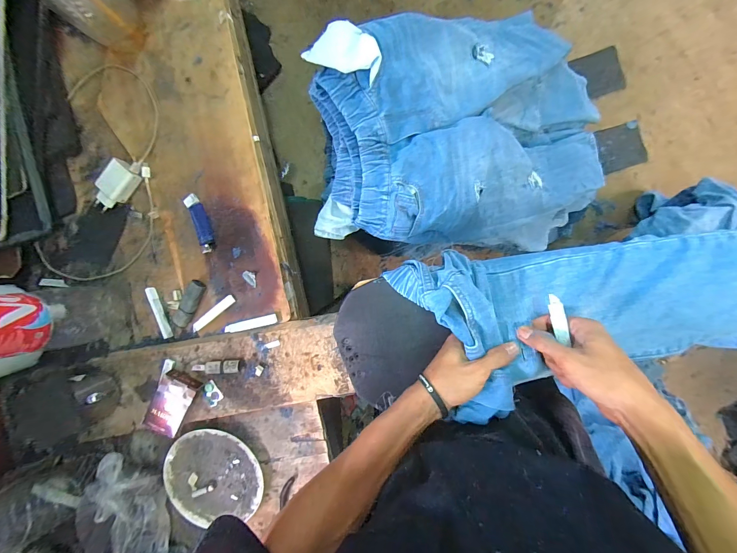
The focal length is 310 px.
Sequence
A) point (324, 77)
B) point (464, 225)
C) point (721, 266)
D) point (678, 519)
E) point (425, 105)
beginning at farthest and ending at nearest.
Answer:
point (464, 225), point (425, 105), point (324, 77), point (721, 266), point (678, 519)

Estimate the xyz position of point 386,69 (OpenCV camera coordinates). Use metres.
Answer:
(0.029, -0.328, 0.496)

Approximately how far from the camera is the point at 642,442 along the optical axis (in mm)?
294

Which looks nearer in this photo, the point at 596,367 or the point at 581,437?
the point at 596,367

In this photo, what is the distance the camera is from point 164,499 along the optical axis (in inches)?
20.46

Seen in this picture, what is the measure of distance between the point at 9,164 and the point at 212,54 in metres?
0.37

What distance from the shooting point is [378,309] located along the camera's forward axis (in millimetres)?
457

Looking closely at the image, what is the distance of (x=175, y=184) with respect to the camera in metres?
0.52

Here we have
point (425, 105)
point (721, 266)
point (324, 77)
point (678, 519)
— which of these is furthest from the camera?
point (425, 105)

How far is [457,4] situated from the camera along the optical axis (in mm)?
1198

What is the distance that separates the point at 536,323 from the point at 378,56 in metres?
0.44

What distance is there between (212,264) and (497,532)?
0.50 metres

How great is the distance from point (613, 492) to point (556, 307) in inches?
7.02

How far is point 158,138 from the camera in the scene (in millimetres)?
525

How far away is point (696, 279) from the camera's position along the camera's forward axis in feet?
1.28

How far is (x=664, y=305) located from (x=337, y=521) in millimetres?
463

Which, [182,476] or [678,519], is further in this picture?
[182,476]

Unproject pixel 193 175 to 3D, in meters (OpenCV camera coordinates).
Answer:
(-0.292, -0.168, 0.524)

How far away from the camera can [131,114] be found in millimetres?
531

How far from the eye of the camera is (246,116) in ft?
1.66

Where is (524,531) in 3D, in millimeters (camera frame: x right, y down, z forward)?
(120, 195, 240)

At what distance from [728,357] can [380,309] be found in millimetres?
1481

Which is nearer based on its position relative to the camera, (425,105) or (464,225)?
(425,105)
